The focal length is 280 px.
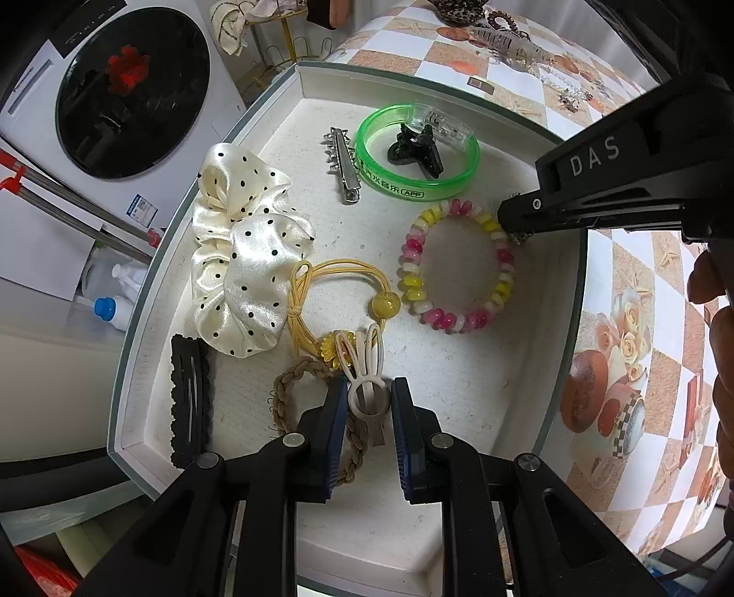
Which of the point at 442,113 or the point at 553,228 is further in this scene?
the point at 442,113

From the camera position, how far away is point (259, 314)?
12.0 centimetres

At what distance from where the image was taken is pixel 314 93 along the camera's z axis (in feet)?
0.546

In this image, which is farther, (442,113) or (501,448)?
(442,113)

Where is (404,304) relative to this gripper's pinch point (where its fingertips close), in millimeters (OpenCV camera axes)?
(17, -40, 10)

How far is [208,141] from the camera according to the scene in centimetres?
69.2

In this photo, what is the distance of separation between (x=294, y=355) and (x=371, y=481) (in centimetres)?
7.5

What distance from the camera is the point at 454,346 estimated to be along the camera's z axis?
137 mm

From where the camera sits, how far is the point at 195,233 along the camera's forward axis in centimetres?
12.3

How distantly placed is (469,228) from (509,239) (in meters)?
0.026

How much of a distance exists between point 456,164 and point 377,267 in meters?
0.089

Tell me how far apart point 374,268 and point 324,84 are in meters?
0.152

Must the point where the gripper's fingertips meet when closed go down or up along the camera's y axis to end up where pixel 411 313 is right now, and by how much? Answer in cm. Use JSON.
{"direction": "up", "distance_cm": 3.5}

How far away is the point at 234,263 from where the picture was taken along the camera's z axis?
10.6 centimetres

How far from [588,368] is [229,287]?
20.5cm

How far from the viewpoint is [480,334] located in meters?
0.139

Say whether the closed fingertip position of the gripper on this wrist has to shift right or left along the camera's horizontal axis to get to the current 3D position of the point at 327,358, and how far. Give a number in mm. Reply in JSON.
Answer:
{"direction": "left", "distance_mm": 19}

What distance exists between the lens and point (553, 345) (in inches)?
4.71

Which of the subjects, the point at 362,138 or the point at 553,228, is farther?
the point at 362,138

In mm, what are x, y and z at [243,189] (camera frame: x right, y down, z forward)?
(-56, -55, 108)

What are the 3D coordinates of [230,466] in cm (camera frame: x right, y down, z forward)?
(-4.2, 4.6, 6.9)

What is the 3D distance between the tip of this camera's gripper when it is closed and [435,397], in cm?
3.3

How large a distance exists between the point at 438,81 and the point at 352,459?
284 mm

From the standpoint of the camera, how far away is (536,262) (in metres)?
0.146

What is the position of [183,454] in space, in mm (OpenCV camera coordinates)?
(-108, 81, 123)
